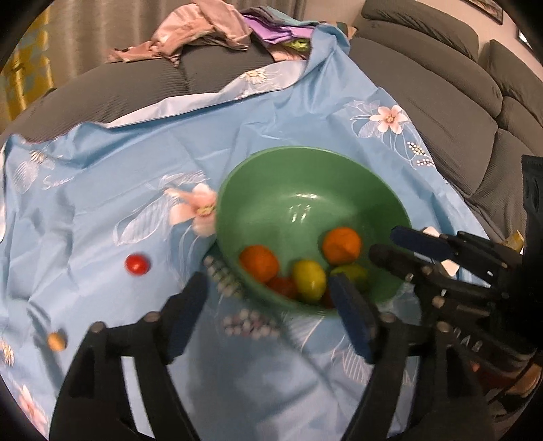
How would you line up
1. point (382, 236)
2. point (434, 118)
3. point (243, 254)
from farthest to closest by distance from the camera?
1. point (434, 118)
2. point (382, 236)
3. point (243, 254)

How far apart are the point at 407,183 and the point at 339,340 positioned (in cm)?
36.7

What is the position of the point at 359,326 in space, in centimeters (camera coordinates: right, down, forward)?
(3.6, 4.3, 7.2)

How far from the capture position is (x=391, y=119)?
1.526 ft

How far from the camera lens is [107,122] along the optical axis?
0.308m

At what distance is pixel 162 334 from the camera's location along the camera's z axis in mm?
63

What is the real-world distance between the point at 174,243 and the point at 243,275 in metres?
0.113

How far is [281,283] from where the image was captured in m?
0.194

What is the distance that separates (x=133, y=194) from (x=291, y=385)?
1.062 ft

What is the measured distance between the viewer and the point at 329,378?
15.3 centimetres

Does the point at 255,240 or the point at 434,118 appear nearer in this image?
the point at 255,240

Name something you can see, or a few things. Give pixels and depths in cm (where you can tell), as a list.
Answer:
- green bowl (305,176): 27.4 cm
- red tomato (136,264): 19.5 cm
- grey sofa (458,102)
- yellow lemon (308,279): 19.4 cm
- blue cloth (238,136)

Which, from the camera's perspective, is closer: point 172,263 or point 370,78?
point 172,263

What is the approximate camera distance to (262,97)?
46.4 cm

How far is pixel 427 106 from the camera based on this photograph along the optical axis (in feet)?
1.470

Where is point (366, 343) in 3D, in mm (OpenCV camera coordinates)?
(36, 47, 64)

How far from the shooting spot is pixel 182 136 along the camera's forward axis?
372 mm

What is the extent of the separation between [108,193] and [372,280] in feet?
1.333
